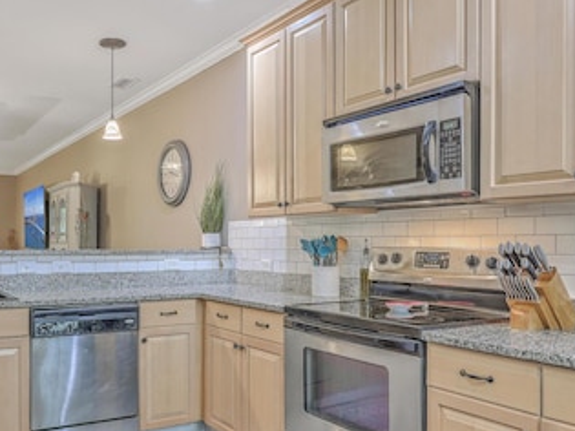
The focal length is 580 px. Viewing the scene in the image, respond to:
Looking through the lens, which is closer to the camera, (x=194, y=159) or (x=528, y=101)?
(x=528, y=101)

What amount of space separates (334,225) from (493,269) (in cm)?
103

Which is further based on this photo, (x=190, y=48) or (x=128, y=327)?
(x=190, y=48)

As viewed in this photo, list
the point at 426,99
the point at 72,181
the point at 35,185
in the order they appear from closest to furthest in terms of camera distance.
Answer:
the point at 426,99 → the point at 72,181 → the point at 35,185

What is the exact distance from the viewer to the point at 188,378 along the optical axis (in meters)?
3.30

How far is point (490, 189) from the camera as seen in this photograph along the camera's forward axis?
7.55 ft

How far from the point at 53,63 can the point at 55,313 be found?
7.73 feet

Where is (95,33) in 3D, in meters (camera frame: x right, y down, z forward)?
(-1.31, -1.24, 3.81)

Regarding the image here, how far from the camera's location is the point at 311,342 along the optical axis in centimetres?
257

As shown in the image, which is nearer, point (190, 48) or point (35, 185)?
point (190, 48)

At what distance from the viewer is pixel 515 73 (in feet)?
7.34

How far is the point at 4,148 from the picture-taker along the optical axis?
7.85 metres

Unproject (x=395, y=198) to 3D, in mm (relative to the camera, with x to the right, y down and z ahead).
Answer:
(430, -68, 2565)

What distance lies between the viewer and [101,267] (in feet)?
11.6

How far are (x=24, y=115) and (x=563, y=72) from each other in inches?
213

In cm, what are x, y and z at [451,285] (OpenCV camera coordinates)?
(70, 32, 272)

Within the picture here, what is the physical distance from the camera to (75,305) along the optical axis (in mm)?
2876

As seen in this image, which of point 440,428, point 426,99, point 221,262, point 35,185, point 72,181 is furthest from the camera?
point 35,185

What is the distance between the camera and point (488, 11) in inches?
91.6

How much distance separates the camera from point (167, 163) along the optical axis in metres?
4.86

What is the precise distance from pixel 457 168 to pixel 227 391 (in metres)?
1.70

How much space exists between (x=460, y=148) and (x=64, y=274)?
2.34 metres

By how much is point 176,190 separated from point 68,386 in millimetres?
2139
